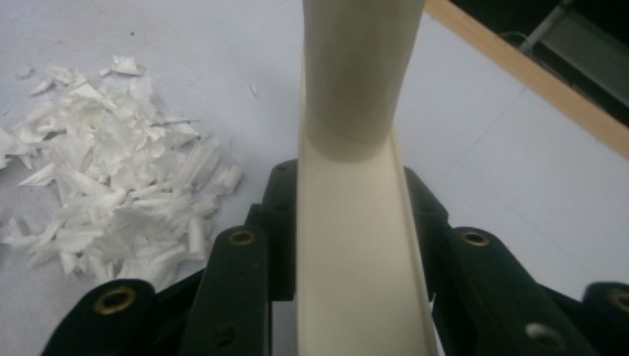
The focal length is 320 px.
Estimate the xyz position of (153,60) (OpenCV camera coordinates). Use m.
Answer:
(-0.112, -0.082, 0.225)

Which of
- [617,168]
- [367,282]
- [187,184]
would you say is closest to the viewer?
[367,282]

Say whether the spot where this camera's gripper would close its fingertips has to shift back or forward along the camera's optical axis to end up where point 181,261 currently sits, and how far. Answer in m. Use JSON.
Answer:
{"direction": "forward", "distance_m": 0.048}

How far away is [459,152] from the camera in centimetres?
24.9

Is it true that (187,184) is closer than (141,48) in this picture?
Yes

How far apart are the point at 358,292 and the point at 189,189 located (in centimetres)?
13.7

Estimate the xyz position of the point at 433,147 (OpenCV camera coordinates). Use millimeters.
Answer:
(91, -23, 245)

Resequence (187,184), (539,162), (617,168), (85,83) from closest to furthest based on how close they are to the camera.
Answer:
(187,184) < (85,83) < (539,162) < (617,168)

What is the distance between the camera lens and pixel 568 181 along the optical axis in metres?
0.26

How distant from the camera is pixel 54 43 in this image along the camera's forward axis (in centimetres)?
21.2

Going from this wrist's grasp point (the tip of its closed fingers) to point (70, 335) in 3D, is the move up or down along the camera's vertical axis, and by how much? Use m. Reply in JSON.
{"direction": "down", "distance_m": 0.019}

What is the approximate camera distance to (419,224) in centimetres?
8.2

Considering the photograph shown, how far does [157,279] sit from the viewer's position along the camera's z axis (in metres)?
0.15

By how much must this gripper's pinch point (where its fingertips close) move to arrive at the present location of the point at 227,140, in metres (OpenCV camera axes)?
(-0.063, -0.030, 0.092)

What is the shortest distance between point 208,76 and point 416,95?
0.547 ft

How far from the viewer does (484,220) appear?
22.1cm

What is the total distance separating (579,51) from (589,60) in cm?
5.2

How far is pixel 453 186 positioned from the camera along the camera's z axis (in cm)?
23.0

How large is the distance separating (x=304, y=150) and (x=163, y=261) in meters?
0.11

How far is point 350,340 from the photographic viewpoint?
0.06 m

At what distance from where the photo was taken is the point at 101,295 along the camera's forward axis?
0.06 meters

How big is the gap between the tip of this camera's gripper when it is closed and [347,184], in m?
0.03

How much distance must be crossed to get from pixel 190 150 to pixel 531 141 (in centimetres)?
27.7

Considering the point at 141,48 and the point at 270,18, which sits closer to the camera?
the point at 141,48

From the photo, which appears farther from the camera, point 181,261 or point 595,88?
point 595,88

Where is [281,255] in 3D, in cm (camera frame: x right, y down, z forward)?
(-0.8, 1.9, 7.9)

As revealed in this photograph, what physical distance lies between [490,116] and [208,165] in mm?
240
